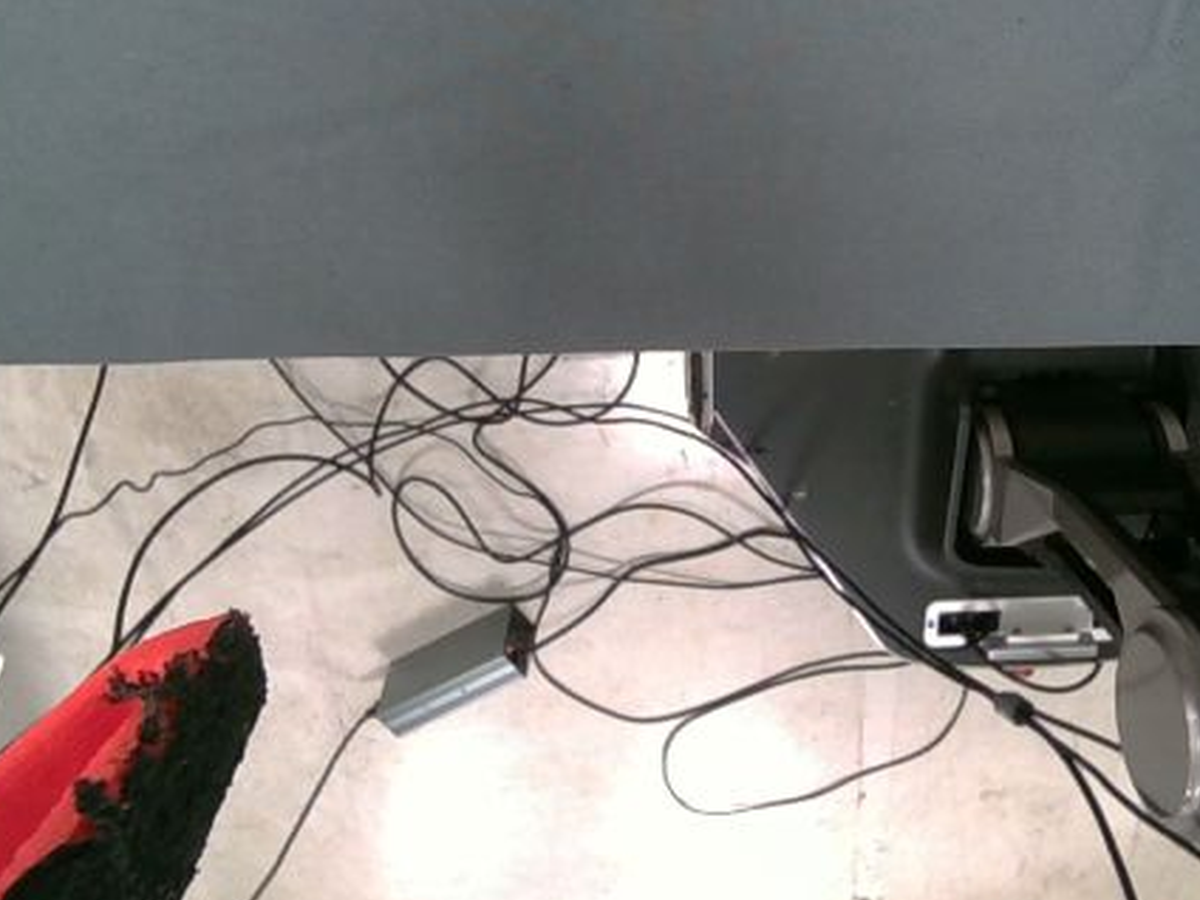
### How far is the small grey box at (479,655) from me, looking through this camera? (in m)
Roughly 1.40 metres from the viewpoint.

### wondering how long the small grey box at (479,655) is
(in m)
Estimated 0.22 metres.

